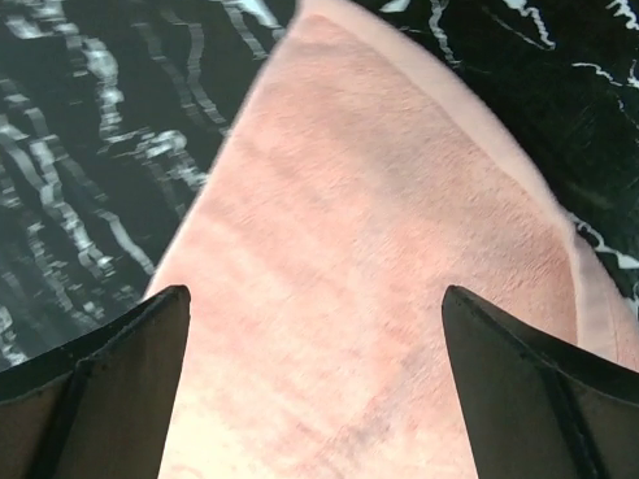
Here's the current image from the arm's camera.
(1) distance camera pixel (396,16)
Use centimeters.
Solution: 22.6 centimeters
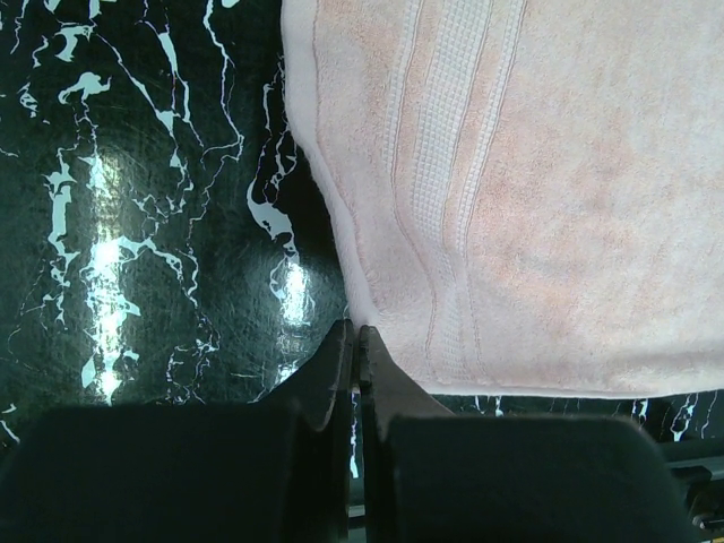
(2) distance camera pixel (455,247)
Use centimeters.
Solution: 27.4 centimeters
